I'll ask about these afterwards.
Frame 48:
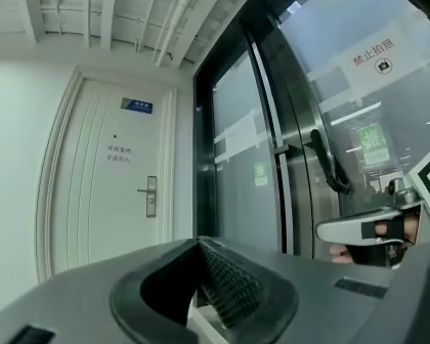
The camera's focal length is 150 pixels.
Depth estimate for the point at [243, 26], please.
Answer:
958 millimetres
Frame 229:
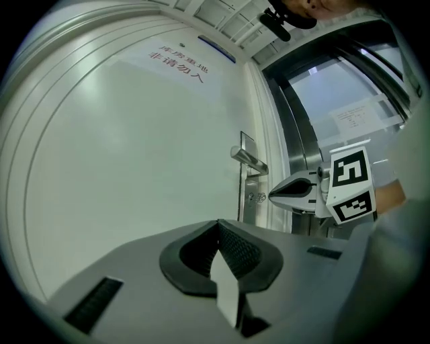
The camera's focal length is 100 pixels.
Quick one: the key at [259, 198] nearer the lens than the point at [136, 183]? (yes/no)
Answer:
no
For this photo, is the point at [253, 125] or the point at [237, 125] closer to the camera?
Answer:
the point at [237, 125]
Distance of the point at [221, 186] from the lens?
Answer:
218 millimetres
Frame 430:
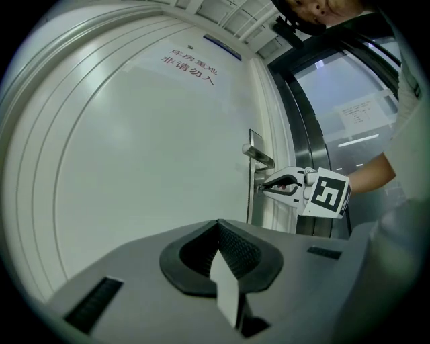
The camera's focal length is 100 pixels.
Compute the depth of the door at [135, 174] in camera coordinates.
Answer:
142 millimetres
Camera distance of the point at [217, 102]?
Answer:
265 millimetres
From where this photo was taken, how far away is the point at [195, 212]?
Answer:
188 millimetres
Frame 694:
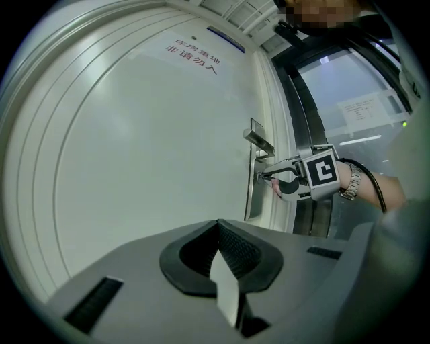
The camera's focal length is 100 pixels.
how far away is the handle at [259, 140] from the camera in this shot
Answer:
219 millimetres
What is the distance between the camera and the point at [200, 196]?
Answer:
201 millimetres
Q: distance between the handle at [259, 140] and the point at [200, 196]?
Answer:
183 millimetres
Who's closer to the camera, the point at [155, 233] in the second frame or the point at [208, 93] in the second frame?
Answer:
the point at [155, 233] in the second frame
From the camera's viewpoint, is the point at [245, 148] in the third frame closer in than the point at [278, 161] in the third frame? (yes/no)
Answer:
yes
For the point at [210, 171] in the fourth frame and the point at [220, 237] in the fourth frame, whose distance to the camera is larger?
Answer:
the point at [210, 171] in the fourth frame
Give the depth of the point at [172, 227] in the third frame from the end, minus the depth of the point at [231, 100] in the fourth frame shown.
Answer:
-134 millimetres
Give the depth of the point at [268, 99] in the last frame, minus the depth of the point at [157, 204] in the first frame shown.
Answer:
-797 millimetres
